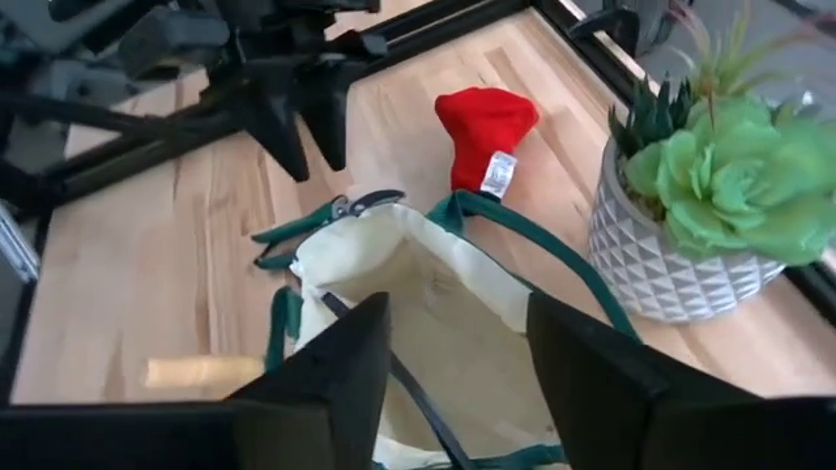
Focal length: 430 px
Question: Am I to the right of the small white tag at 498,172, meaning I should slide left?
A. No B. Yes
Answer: A

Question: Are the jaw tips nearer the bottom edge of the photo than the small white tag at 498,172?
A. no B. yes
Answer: B

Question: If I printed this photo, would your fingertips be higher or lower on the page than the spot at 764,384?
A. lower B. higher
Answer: B

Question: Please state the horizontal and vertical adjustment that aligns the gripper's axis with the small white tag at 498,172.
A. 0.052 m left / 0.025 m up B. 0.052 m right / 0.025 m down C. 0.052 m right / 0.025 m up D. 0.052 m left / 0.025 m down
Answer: B

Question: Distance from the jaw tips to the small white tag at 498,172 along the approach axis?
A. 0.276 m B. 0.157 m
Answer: A

